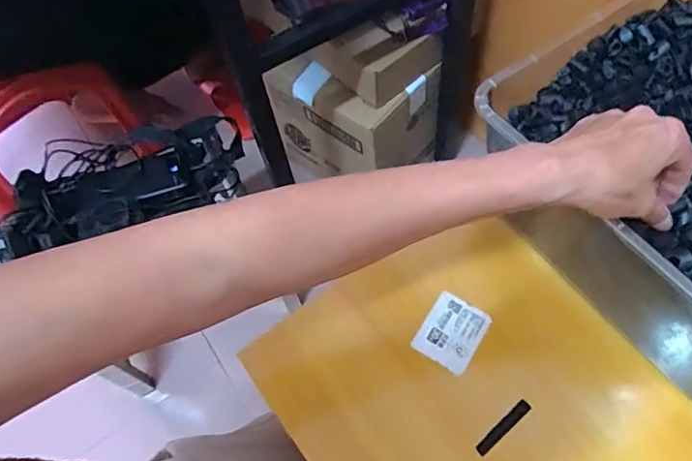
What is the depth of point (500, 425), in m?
0.420
